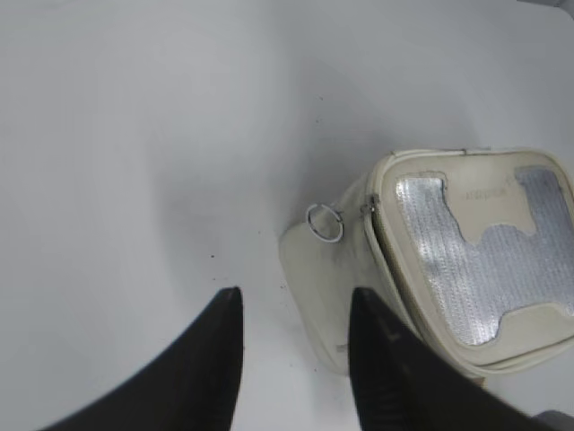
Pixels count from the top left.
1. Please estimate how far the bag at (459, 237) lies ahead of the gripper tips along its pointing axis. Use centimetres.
The bag at (459, 237) is 15.8 cm ahead.
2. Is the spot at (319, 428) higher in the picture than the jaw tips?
No.
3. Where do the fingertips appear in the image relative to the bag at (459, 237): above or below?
In the image, the fingertips are below the bag at (459, 237).
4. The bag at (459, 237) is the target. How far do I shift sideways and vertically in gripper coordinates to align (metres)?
The gripper should go 0.107 m to the right and 0.048 m down.
